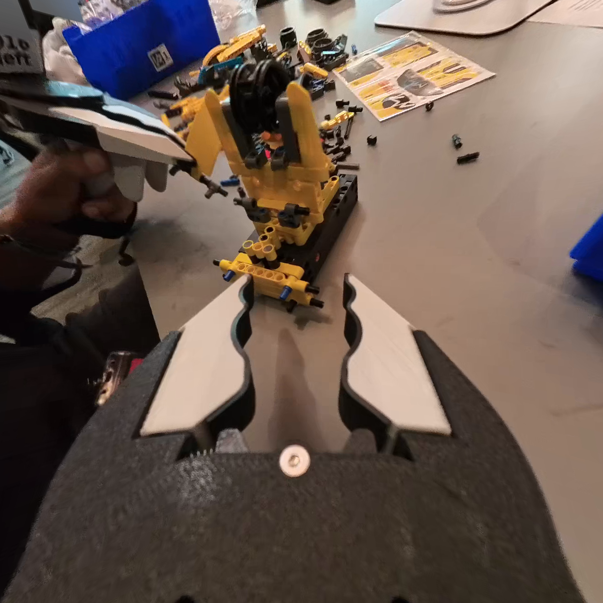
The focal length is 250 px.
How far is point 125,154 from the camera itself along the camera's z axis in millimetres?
189

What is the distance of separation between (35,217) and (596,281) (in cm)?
43.9

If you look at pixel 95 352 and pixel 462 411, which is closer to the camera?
pixel 462 411

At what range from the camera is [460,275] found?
172 mm

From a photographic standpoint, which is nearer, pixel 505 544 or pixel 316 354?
pixel 505 544

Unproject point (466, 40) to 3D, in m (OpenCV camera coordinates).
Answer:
(0.210, -0.333, 0.322)

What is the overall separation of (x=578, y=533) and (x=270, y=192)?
22.7 centimetres

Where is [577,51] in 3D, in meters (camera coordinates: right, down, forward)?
(0.279, -0.252, 0.255)

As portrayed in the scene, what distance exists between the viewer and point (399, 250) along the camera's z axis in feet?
0.636

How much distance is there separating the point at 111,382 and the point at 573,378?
0.441 metres

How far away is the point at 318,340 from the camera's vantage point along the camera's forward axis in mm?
175

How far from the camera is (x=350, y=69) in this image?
1.183 ft

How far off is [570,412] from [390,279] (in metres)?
0.114

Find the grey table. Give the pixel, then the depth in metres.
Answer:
(457, 293), 0.167 metres

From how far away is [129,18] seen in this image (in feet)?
1.513

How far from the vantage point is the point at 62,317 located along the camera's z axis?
1347 millimetres

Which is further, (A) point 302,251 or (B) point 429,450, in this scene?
(A) point 302,251

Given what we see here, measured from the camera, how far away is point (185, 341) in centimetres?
8.8
